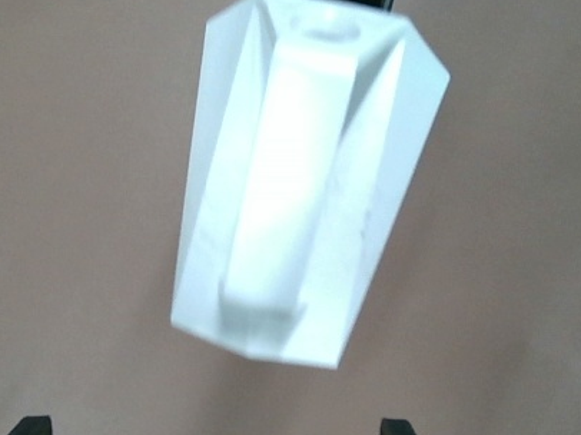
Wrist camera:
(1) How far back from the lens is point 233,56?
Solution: 15.7 centimeters.
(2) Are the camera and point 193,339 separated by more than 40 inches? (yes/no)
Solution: No.
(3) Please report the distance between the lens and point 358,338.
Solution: 61.6 centimeters.
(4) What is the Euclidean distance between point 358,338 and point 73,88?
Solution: 42.2 centimeters.
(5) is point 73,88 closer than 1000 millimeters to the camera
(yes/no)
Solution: Yes.
